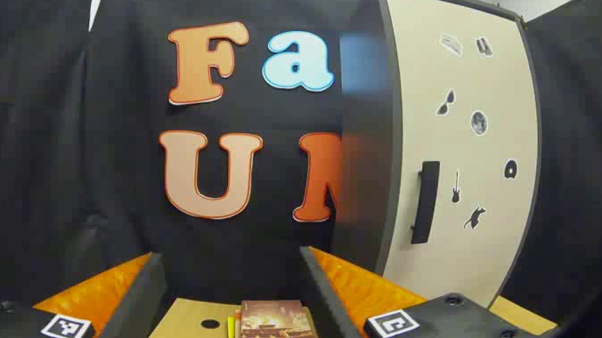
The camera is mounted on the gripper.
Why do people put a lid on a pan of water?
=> A lid traps heat, so the water boils faster.
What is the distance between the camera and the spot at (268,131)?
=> approximately 0.899 m
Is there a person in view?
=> No, nobody is visible.
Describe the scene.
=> A gripper with orange pads and square black-and-white markers faces a dark cloth backdrop decorated with large colourful letters. On the right is a pale door with a black handle and several small stickers. A wooden surface with a few items on it shows at the bottom.
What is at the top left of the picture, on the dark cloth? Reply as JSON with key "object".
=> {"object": "orange letter F"}
